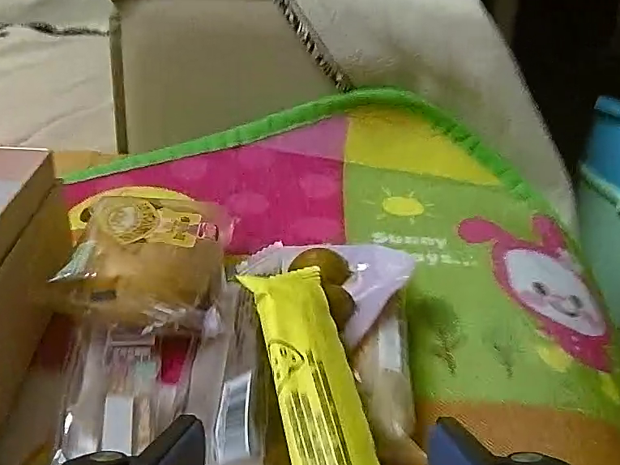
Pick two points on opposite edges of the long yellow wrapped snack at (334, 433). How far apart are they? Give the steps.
Actual size ≈ 2.6 cm
Endpoints: (285, 448), (368, 424)
Apparent size = √((368 - 285)² + (448 - 424)²) = 86 px
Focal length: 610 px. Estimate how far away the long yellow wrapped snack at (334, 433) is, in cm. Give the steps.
Depth = focal length × actual size / apparent size = 610 × 2.6 / 86 = 18.4 cm
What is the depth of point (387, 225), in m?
0.338
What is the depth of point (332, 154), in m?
0.380
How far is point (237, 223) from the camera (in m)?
0.323
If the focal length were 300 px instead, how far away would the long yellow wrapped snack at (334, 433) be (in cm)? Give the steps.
Depth = focal length × actual size / apparent size = 300 × 2.6 / 86 = 9.1 cm
